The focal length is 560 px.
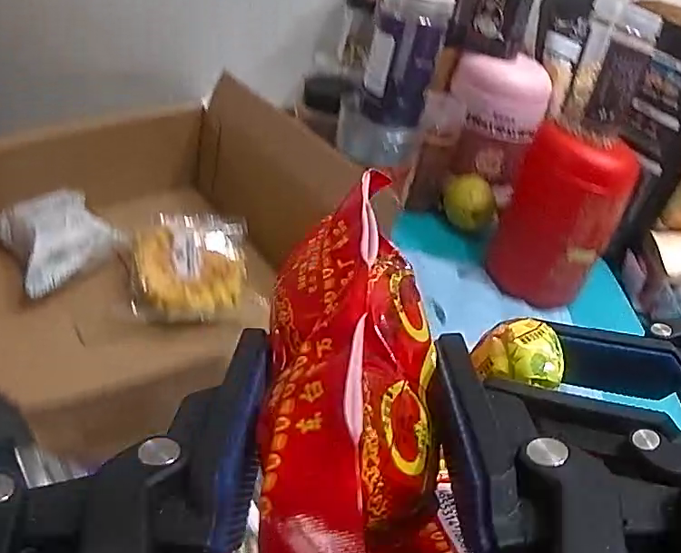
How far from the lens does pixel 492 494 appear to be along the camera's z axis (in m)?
0.07

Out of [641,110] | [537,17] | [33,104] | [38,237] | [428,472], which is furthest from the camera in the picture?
[33,104]

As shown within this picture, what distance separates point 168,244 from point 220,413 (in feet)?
1.04

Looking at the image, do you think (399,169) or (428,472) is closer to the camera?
(428,472)

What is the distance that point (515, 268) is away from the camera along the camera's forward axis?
47.4cm

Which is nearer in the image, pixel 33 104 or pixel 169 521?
pixel 169 521

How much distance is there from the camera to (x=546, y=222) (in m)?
0.44

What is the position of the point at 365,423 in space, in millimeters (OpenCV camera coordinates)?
(4, 25, 91)

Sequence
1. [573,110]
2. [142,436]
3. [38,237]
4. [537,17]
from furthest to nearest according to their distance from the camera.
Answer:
[537,17]
[573,110]
[38,237]
[142,436]

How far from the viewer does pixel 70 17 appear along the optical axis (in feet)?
1.87

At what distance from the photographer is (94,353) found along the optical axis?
347mm

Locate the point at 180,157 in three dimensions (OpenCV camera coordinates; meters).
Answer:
(-0.145, -0.105, 0.479)

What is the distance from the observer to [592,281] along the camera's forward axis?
0.53 m

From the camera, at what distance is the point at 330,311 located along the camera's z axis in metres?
0.10

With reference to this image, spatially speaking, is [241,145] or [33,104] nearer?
[241,145]

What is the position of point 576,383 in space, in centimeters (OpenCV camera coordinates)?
(6.9, 3.4, 15.4)

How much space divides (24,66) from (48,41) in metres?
0.05

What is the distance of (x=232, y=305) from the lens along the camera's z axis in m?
0.38

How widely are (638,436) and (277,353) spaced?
0.267 ft

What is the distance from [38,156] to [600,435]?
414 millimetres

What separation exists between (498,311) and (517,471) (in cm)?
40.5

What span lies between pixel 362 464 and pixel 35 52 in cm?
71.1

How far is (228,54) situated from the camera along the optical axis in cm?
61.3
